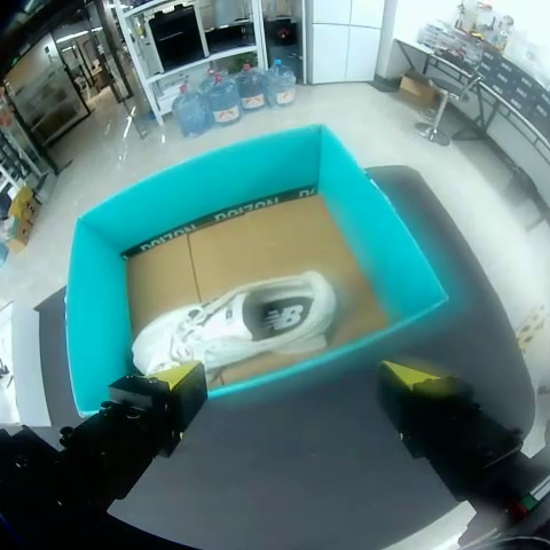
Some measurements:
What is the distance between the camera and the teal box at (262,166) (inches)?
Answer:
13.2 inches
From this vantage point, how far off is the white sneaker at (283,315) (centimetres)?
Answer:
29.5 centimetres
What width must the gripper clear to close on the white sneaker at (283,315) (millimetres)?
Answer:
74 millimetres
